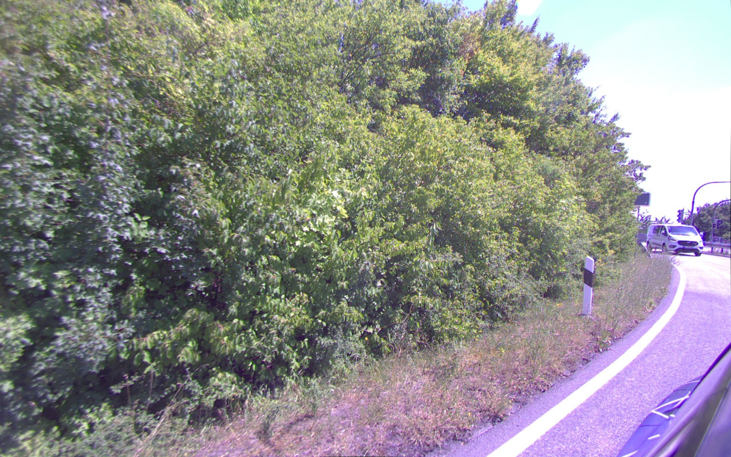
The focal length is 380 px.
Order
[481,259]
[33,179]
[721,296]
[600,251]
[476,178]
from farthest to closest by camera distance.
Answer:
[600,251], [721,296], [481,259], [476,178], [33,179]

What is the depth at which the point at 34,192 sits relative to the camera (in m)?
2.50

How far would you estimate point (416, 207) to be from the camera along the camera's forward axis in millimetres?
5219

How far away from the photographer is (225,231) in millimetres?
3128

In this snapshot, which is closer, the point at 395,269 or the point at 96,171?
the point at 96,171

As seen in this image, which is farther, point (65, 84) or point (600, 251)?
point (600, 251)

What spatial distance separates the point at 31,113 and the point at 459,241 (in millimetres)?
5310

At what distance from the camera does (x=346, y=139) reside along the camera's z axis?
491 cm

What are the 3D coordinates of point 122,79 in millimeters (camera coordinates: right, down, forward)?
(-1406, -824, 2234)

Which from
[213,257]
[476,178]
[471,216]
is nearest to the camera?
[213,257]

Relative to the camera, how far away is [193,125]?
3163 mm

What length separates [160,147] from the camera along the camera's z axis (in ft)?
10.2

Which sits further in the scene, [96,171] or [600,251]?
[600,251]

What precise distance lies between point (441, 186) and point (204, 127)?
3.56 meters

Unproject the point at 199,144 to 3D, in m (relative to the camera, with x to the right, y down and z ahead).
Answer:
(-1.37, -0.65, 3.21)

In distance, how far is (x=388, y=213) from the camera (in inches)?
203

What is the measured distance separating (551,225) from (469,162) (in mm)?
2695

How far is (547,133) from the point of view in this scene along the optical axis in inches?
541

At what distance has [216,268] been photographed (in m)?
3.16

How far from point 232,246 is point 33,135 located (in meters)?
1.41

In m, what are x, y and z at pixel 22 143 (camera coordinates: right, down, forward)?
(-2.04, -0.47, 2.28)

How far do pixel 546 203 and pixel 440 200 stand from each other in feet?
11.8

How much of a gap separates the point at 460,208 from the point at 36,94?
5021 mm
